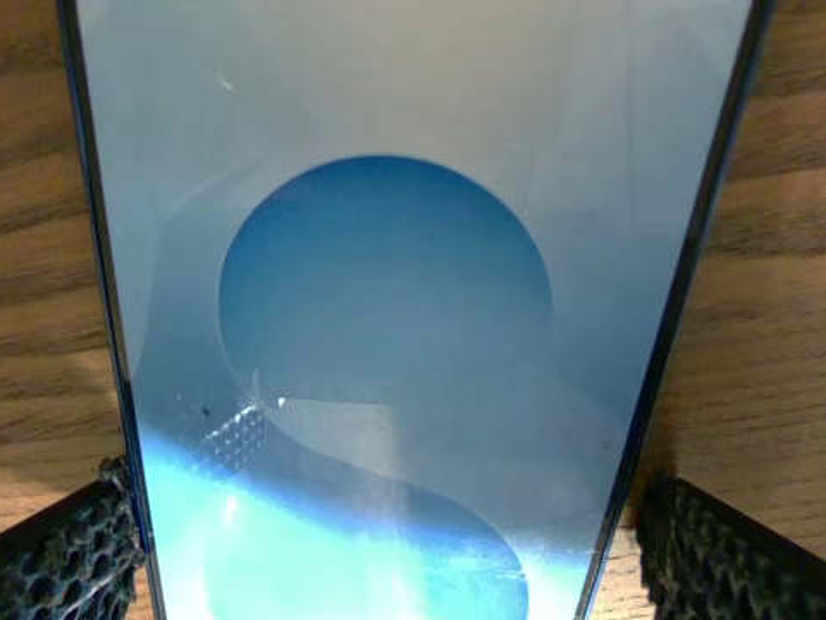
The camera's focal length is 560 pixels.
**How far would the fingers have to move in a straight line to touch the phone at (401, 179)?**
Approximately 56 millimetres

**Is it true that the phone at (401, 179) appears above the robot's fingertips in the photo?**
Yes

